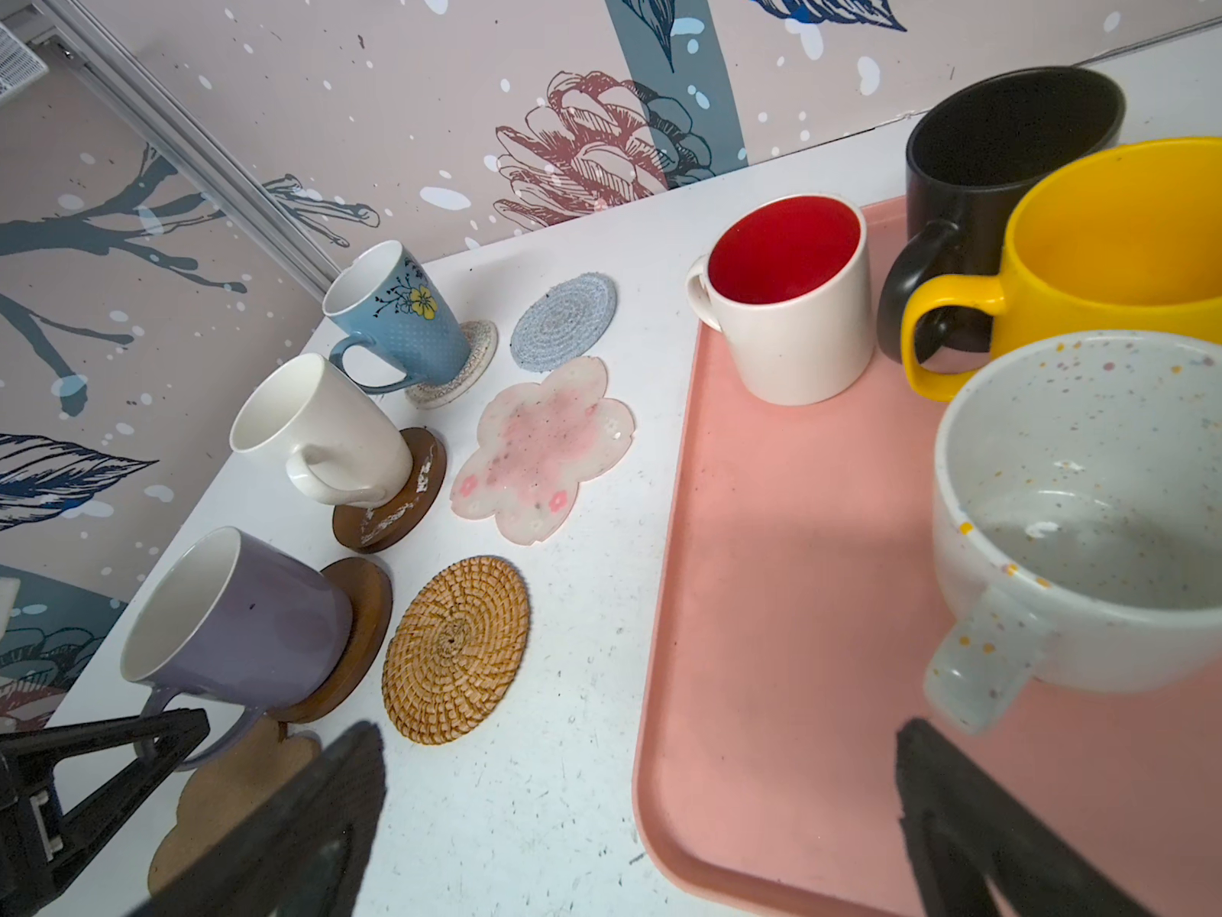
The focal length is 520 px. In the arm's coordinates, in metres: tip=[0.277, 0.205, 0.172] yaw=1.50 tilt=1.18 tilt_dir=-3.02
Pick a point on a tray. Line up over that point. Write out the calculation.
Tray: pixel (1204, 785)
Where the gripper would land: (801, 822)
Offset right in the picture ~ 0.132 m
Offset up in the picture ~ 0.003 m
Picture right, in the arm's axes = (cos(yaw), sin(yaw)) = (cos(1.50), sin(1.50)) = (0.071, 0.997)
Picture up, in the arm's axes = (-sin(yaw), cos(yaw)) = (-0.997, 0.071)
Move = offset right * picture right + offset up * picture up = 0.132 * (0.071, 0.997) + 0.003 * (-0.997, 0.071) = (0.006, 0.132) m
New position = tip + move = (0.277, 0.205) + (0.006, 0.132) = (0.283, 0.337) m
Distance to move = sqrt(0.006**2 + 0.132**2) = 0.132 m
Lined up before the move (within 0.02 m)? 0.132 >= 0.02, so no
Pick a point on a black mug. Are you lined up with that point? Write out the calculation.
Black mug: pixel (1016, 125)
Where the gripper would land: (801, 822)
Offset right in the picture ~ 0.171 m
Offset up in the picture ~ 0.250 m
Picture right, in the arm's axes = (cos(yaw), sin(yaw)) = (cos(1.50), sin(1.50)) = (0.071, 0.997)
Picture up, in the arm's axes = (-sin(yaw), cos(yaw)) = (-0.997, 0.071)
Move = offset right * picture right + offset up * picture up = 0.171 * (0.071, 0.997) + 0.250 * (-0.997, 0.071) = (-0.237, 0.188) m
New position = tip + move = (0.277, 0.205) + (-0.237, 0.188) = (0.040, 0.393) m
Distance to move = sqrt((-0.237)**2 + 0.188**2) = 0.303 m
Lined up (within 0.02 m)? 0.303 >= 0.02, so no
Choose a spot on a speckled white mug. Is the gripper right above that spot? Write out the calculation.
Speckled white mug: pixel (1154, 501)
Where the gripper would land: (801, 822)
Offset right in the picture ~ 0.154 m
Offset up in the picture ~ 0.086 m
Picture right, in the arm's axes = (cos(yaw), sin(yaw)) = (cos(1.50), sin(1.50)) = (0.071, 0.997)
Picture up, in the arm's axes = (-sin(yaw), cos(yaw)) = (-0.997, 0.071)
Move = offset right * picture right + offset up * picture up = 0.154 * (0.071, 0.997) + 0.086 * (-0.997, 0.071) = (-0.075, 0.160) m
New position = tip + move = (0.277, 0.205) + (-0.075, 0.160) = (0.202, 0.365) m
Distance to move = sqrt((-0.075)**2 + 0.160**2) = 0.177 m
Lined up (within 0.02 m)? 0.177 >= 0.02, so no
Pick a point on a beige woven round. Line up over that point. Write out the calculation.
Beige woven round: pixel (456, 647)
Where the gripper would land: (801, 822)
Offset right in the picture ~ -0.192 m
Offset up in the picture ~ 0.093 m
Picture right, in the arm's axes = (cos(yaw), sin(yaw)) = (cos(1.50), sin(1.50)) = (0.071, 0.997)
Picture up, in the arm's axes = (-sin(yaw), cos(yaw)) = (-0.997, 0.071)
Move = offset right * picture right + offset up * picture up = -0.192 * (0.071, 0.997) + 0.093 * (-0.997, 0.071) = (-0.106, -0.185) m
New position = tip + move = (0.277, 0.205) + (-0.106, -0.185) = (0.171, 0.020) m
Distance to move = sqrt((-0.106)**2 + (-0.185)**2) = 0.213 m
Lined up before the move (within 0.02 m)? 0.213 >= 0.02, so no
